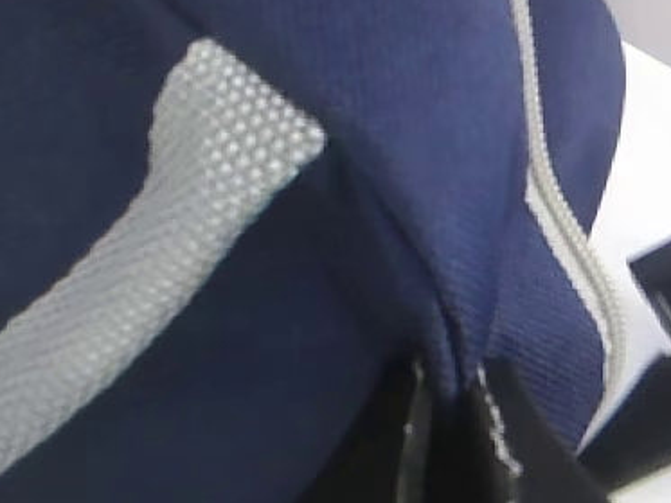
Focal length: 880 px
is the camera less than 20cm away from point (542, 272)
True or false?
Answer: true
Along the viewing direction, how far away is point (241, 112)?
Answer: ~9.6cm
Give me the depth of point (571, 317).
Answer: ~12.1cm
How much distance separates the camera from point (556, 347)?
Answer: ~12.0cm
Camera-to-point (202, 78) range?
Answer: ~9.7cm
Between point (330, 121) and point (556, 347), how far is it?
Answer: ~4.9cm
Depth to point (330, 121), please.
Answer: ~9.3cm
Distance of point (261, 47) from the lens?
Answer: ~9.4cm
